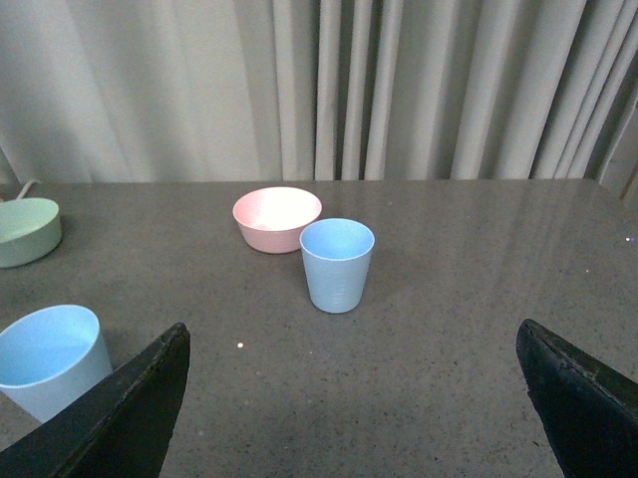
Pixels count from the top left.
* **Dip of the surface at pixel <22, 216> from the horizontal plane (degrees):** 46
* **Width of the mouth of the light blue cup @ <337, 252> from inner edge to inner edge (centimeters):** 7.3
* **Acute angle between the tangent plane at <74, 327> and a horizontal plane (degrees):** 81
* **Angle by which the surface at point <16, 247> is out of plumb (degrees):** 3
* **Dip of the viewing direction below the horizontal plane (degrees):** 32
